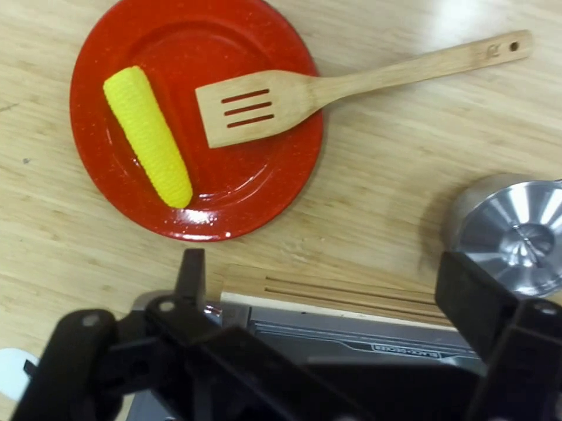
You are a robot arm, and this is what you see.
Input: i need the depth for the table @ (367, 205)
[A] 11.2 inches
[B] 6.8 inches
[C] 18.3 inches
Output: C
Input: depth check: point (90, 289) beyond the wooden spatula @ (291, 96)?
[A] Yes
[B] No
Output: A
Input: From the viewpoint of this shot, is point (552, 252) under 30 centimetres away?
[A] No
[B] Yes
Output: A
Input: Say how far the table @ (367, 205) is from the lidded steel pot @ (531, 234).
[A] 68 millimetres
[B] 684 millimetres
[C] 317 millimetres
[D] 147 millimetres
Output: D
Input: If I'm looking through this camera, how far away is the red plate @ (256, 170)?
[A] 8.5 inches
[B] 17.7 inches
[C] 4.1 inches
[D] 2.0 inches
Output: B
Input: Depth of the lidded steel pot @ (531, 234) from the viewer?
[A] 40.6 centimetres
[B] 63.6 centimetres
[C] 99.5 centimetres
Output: A
